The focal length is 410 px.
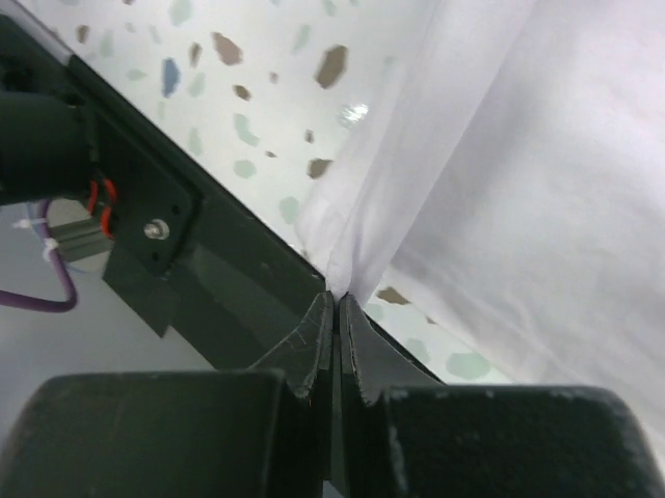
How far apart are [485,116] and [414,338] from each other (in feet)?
0.369

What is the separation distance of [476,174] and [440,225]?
1.10 inches

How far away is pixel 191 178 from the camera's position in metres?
0.243

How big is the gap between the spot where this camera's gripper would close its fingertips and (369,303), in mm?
71

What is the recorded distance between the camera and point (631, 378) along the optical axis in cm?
17.2

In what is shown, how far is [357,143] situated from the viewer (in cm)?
19.5

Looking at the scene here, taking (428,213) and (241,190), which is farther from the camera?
(241,190)

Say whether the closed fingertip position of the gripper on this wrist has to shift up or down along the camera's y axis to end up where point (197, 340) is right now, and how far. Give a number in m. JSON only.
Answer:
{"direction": "down", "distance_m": 0.040}

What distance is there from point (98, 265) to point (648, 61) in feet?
1.104

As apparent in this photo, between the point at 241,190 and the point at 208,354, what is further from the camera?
the point at 208,354

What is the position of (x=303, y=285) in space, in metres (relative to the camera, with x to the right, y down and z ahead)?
(-0.021, 0.017, 0.230)

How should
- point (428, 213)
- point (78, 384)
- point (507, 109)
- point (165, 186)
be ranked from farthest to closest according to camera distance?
point (165, 186) > point (428, 213) > point (507, 109) > point (78, 384)

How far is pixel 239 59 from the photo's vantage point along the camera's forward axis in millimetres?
209

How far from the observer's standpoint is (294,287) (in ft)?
0.766

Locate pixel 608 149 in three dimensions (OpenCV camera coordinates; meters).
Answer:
(0.102, -0.040, 0.154)

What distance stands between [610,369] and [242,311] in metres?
0.194

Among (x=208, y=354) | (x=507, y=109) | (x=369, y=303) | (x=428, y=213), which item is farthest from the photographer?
(x=208, y=354)

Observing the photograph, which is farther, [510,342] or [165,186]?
[165,186]

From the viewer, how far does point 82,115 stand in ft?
0.807

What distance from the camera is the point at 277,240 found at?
23.0cm

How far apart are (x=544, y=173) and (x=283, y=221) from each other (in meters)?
0.131

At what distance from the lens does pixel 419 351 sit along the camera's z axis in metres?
0.214

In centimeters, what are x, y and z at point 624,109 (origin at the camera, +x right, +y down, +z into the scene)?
(10.4, -5.4, 14.8)

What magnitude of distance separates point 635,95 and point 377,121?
9.9 centimetres

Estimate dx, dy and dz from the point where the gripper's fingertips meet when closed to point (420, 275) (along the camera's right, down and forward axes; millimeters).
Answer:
(40, -8, 52)

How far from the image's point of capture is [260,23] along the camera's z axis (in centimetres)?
19.8

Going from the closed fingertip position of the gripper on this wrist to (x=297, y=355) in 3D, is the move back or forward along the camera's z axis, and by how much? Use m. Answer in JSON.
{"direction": "back", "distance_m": 0.061}
